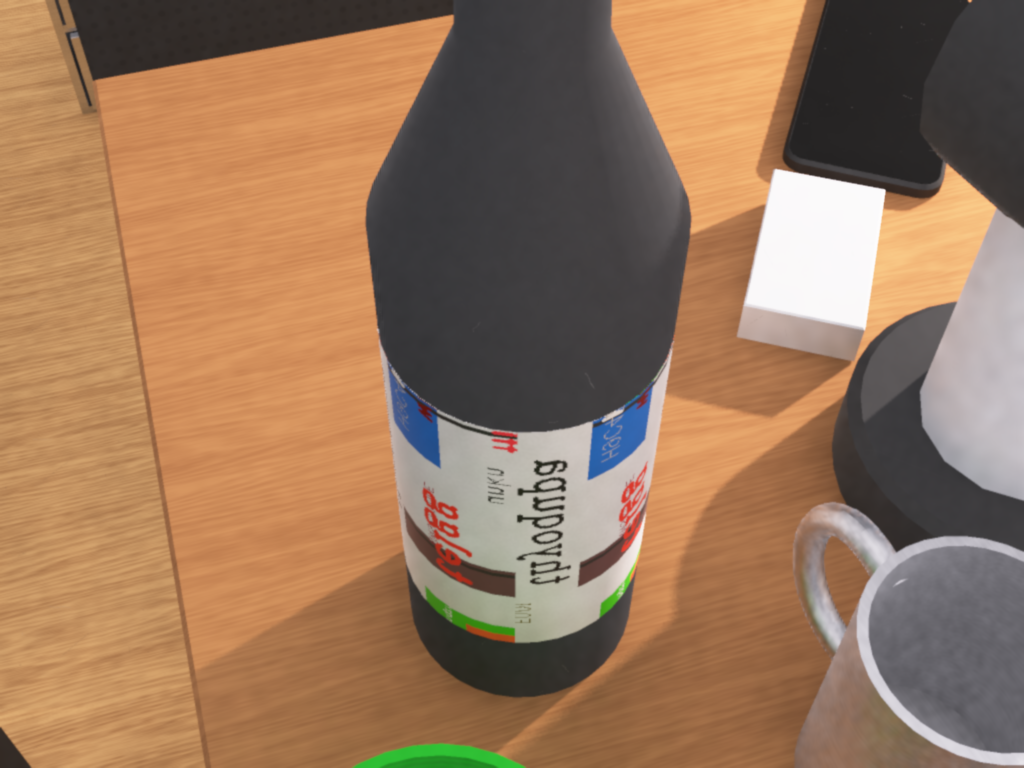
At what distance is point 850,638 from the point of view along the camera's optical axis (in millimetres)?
349

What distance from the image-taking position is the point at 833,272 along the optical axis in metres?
0.517

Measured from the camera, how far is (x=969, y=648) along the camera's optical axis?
15.60 inches

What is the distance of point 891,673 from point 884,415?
0.295 feet

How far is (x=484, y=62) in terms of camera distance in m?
0.255

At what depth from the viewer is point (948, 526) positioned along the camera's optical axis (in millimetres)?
430

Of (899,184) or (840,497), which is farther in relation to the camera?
(899,184)

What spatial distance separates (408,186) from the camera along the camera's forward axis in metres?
0.281

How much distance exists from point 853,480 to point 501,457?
0.615ft

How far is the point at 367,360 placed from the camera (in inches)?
20.28

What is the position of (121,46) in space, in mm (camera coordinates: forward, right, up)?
(749, -224, 194)

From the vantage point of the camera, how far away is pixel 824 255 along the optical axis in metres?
0.523

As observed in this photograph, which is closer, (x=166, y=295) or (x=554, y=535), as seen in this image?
(x=554, y=535)

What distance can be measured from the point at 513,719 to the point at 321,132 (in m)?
0.295

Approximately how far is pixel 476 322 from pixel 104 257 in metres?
1.636

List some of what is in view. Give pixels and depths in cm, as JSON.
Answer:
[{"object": "box", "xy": [813, 265], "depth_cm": 51.9}]

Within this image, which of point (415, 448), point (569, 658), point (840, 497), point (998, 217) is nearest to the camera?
point (415, 448)

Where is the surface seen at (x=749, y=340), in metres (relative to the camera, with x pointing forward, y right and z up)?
(0.522, 0.095, 0.017)
